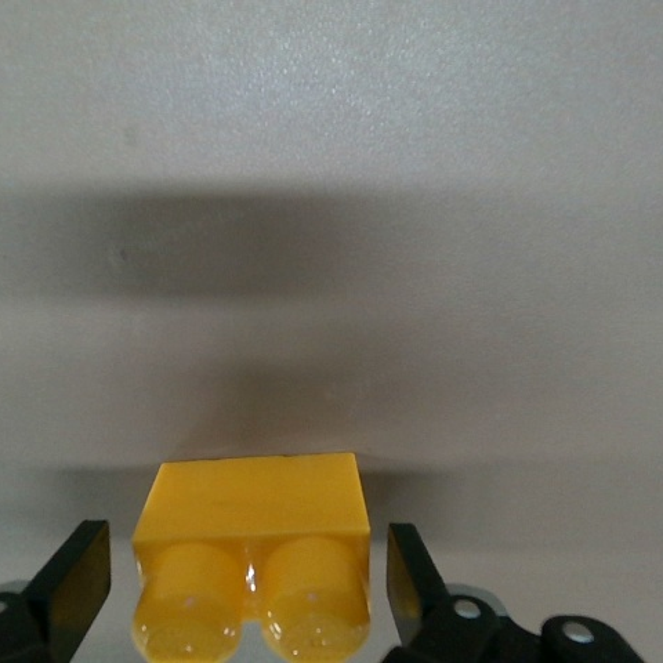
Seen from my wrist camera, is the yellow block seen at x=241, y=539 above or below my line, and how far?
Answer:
In the eye-in-hand camera, the up/down gap between the gripper's aim and the yellow block seen at x=241, y=539 is 1.3 centimeters up.
